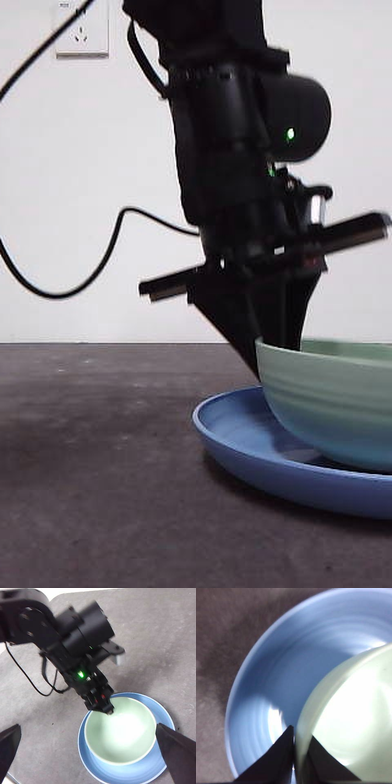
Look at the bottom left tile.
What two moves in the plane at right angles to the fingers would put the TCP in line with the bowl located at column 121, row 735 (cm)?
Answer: Right: 7.3 cm, then down: 17.4 cm
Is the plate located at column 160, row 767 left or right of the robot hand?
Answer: Right
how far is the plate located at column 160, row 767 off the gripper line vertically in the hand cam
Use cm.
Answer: Down: 18.3 cm
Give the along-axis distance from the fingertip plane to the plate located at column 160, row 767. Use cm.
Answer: Approx. 14.8 cm
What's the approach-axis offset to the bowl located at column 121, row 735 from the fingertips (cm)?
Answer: Approx. 22.9 cm
